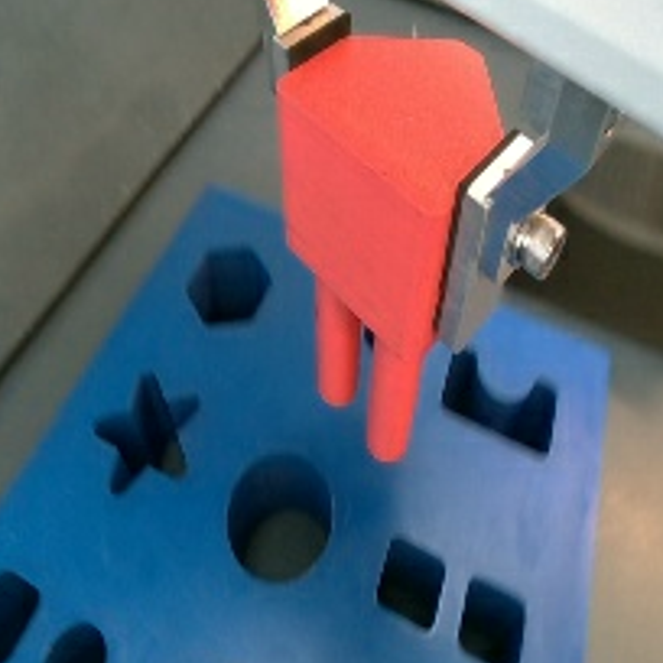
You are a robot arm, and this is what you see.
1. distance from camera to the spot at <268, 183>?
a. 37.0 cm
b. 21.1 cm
a
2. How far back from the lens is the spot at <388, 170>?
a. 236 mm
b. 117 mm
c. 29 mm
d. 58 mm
b
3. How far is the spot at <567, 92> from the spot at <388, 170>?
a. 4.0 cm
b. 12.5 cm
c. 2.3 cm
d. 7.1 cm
a
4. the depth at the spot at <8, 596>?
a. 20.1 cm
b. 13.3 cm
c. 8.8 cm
a
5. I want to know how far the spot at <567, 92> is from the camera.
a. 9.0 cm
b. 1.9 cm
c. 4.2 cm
a
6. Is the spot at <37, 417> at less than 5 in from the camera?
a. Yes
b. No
b
